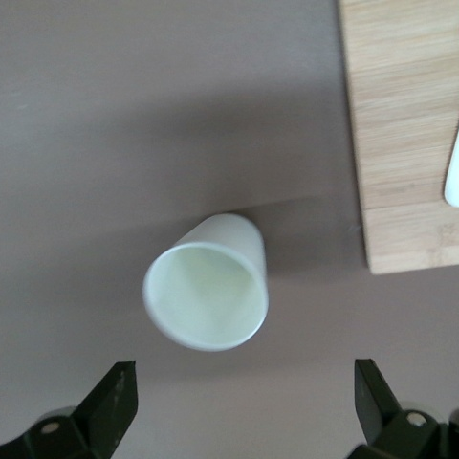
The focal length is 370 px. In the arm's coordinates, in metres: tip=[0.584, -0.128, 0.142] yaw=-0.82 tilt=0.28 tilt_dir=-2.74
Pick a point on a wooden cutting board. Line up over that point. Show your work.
Wooden cutting board: at (408, 61)
Where the gripper would land: (262, 285)
Error right in the image ~ 0.090 m
Error up in the image ~ 0.129 m
Image right, in the arm's axes = (cos(yaw), sin(yaw)) = (cos(-0.82), sin(-0.82)) = (0.682, -0.731)
Image up, in the arm's axes = (-sin(yaw), cos(yaw)) = (0.731, 0.682)
Move = error right * image right + error up * image up = 0.090 * (0.682, -0.731) + 0.129 * (0.731, 0.682) = (0.156, 0.022) m
Goal = tip + move = (0.584, -0.128) + (0.156, 0.022) = (0.740, -0.106) m
Distance to move = sqrt(0.156**2 + 0.022**2) = 0.158 m
Lined up already (within 0.02 m)? 0.158 >= 0.02, so no
